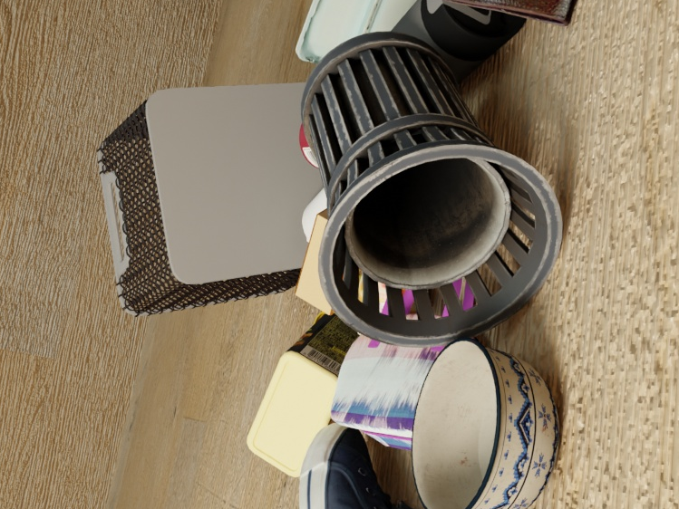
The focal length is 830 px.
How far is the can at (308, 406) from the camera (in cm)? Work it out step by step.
Edge pixels: (336, 316), (272, 465)
Real span ≈ 15.7 cm
Span in the image = √((336 - 272)² + (465 - 316)²) = 162 px
Distance = focal length × real span / span in the image = 830 × 15.7 / 162 = 80.4 cm
